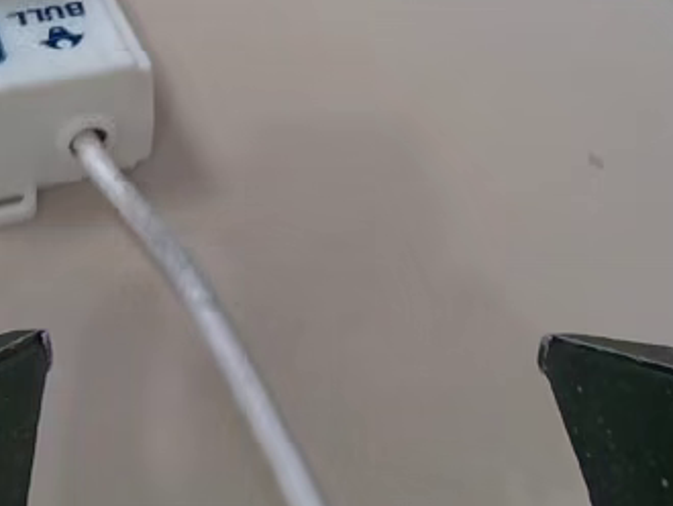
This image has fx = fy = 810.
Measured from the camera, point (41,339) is 3.9 in away.
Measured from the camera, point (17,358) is 3.4 in away.
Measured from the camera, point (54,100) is 7.6 in away.
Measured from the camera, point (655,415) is 3.3 in away.
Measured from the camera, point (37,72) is 7.5 in away.
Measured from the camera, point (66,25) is 8.0 in away.
